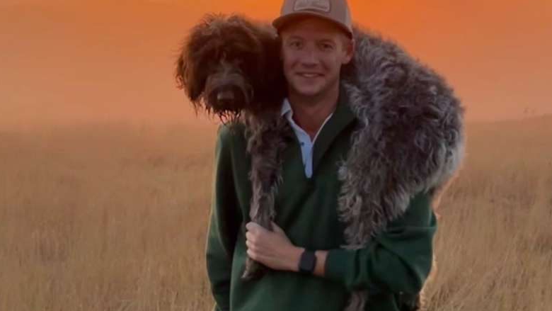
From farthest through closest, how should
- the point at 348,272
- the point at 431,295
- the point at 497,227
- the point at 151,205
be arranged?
the point at 151,205 > the point at 497,227 > the point at 431,295 > the point at 348,272

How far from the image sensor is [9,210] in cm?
887

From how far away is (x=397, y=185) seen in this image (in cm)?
250

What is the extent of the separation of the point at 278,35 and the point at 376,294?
31.3 inches

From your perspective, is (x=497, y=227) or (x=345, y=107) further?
(x=497, y=227)

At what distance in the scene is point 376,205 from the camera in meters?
2.47

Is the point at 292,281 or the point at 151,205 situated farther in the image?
the point at 151,205

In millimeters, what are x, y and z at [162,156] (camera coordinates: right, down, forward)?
(-1751, 21, 13640)

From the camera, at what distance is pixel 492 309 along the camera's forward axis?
5664 millimetres

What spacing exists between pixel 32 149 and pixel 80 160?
102 centimetres

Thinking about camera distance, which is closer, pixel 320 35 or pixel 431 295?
pixel 320 35

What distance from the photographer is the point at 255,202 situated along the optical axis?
2.61 metres

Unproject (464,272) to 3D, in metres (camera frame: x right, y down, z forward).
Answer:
(1.32, 0.82, 6.32)

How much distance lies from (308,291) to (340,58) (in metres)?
0.67

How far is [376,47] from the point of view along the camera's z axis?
262 centimetres

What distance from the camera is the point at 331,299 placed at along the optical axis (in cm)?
256

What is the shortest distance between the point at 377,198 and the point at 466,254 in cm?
444

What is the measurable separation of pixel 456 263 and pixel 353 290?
4.12m

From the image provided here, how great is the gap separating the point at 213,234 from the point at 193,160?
1041cm

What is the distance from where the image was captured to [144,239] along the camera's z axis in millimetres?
7591

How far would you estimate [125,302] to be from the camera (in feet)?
19.3

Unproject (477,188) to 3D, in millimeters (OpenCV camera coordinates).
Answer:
(2327, 386, 10463)

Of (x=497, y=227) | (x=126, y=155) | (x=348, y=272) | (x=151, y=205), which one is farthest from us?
(x=126, y=155)
